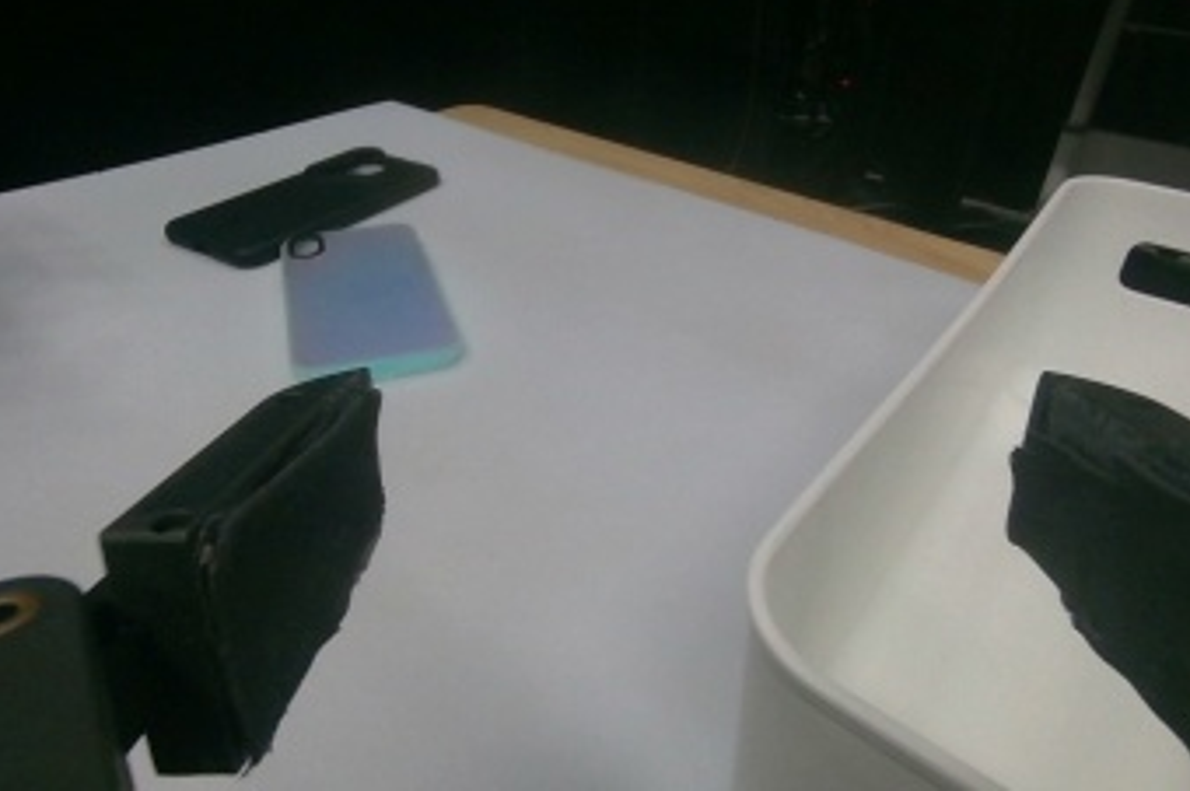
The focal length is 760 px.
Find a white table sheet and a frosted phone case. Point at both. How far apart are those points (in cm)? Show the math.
White table sheet: at (694, 337), depth ≈ 36.8 cm
Frosted phone case: at (369, 316), depth ≈ 36.3 cm
Offset across the image ≈ 15.6 cm
Depth offset = 36.8 − 36.3 = 0.5 cm
Total distance = √(offset across the image² + depth offset²) = √(15.6² + 0.5²) = 15.6 cm
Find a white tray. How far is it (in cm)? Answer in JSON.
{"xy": [932, 684], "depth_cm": 21.5}
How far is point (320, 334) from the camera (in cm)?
35.4
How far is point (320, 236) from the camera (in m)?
0.430
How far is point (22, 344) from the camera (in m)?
0.351
